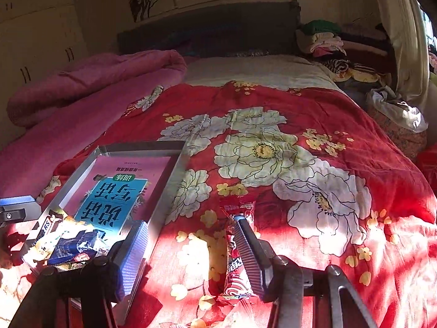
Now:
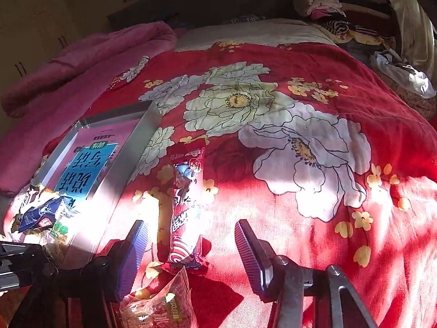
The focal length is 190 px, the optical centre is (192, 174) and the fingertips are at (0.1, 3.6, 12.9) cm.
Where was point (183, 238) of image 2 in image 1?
[240, 276]
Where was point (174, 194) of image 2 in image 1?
[227, 239]
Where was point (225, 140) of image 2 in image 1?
[262, 192]
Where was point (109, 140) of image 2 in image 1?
[136, 174]
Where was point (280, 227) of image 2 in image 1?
[307, 262]
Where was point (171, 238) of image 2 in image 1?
[227, 275]
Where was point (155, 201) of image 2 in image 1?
[203, 243]
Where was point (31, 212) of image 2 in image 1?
[65, 246]
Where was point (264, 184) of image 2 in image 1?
[295, 230]
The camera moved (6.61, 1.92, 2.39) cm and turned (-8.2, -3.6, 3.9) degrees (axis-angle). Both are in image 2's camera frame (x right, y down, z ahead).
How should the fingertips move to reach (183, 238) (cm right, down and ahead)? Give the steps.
In image 1: (240, 276)
Lens distortion: too large to triangulate
Depth by eye ≈ 13.5 cm
Right of the camera ≈ -0.7 cm
Down from the camera ≈ 4.8 cm
From the fingertips = (right, down, depth) - fingertips = (-0.7, 4.8, 13.5) - (0.1, 3.6, 12.9) = (-0.8, 1.2, 0.6) cm
Between the fingers? maybe
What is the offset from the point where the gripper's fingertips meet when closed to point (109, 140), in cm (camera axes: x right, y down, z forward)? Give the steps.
In image 1: (136, 174)
Lens distortion: too large to triangulate
Depth by eye ≈ 31.0 cm
Right of the camera ≈ -14.8 cm
Down from the camera ≈ -6.1 cm
From the fingertips = (right, down, depth) - fingertips = (-14.8, -6.1, 31.0) - (0.1, 3.6, 12.9) = (-14.9, -9.7, 18.1) cm
Between the fingers? no
